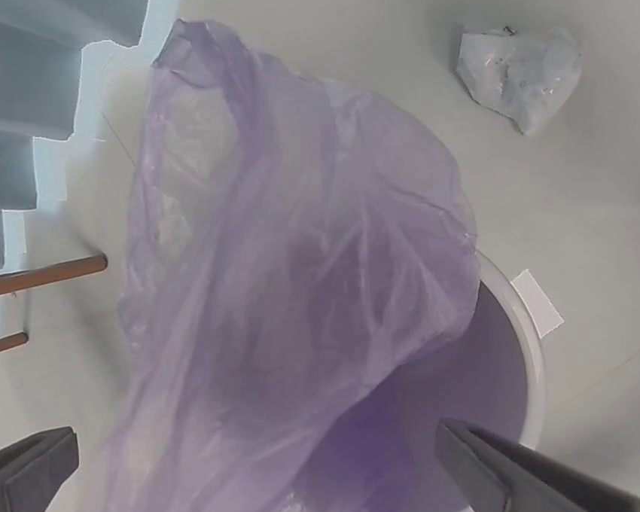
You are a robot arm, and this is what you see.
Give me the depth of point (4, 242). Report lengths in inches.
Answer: About 26.4in
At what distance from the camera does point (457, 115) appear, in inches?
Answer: About 16.3in
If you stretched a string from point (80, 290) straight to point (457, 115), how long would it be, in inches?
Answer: About 26.3in
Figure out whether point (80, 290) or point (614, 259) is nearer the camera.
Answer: Point (614, 259)
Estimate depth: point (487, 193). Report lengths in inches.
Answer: About 16.3in
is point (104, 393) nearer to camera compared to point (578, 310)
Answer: No
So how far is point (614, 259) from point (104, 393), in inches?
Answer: About 31.7in
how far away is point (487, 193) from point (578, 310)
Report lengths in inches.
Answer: About 6.5in
